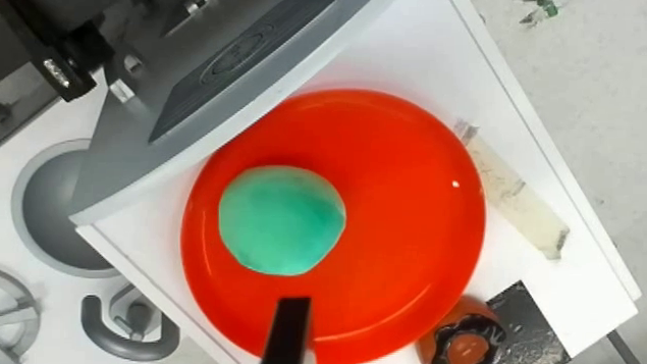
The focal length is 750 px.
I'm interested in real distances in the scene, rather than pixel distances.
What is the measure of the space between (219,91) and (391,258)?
0.149 meters

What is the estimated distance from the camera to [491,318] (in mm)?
475

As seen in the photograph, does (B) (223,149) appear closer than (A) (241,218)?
No

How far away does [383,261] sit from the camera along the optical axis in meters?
0.471

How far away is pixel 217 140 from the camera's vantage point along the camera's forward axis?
0.380 metres

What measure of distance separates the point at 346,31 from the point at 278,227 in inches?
4.17

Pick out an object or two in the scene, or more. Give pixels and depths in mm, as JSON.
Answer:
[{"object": "orange plate", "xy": [413, 214], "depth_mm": 461}, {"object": "plush toy", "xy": [280, 221], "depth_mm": 393}]

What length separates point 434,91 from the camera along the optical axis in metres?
0.438

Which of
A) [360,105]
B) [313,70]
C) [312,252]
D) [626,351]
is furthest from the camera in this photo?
[626,351]

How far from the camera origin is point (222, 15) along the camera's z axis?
1.938ft

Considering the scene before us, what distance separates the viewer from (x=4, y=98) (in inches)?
46.42

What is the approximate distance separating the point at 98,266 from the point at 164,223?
1.465ft

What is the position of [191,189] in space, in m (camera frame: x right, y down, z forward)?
(-0.076, 0.005, 0.441)

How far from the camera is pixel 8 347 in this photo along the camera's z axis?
0.865 m

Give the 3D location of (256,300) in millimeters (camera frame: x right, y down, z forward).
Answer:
(-42, 74, 467)

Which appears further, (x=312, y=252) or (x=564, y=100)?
(x=564, y=100)

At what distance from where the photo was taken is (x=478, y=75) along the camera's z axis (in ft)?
1.437

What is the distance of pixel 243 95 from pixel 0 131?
636mm
